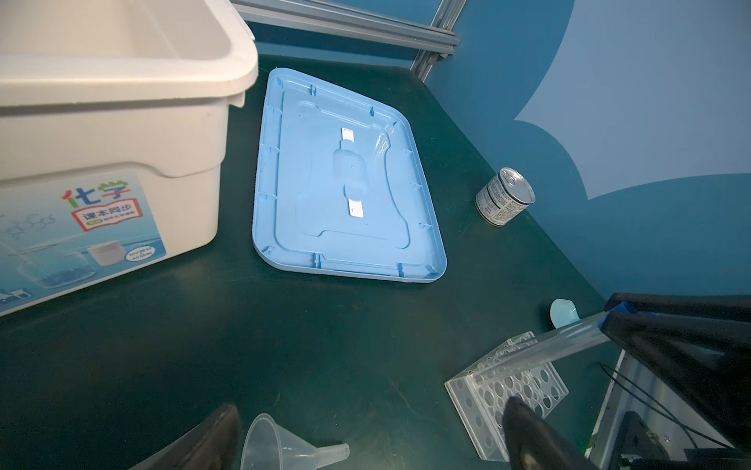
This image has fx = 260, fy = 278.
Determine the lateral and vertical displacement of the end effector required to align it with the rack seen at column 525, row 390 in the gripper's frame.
0.174 m right; 0.160 m down
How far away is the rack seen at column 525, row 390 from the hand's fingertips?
Approx. 0.273 m
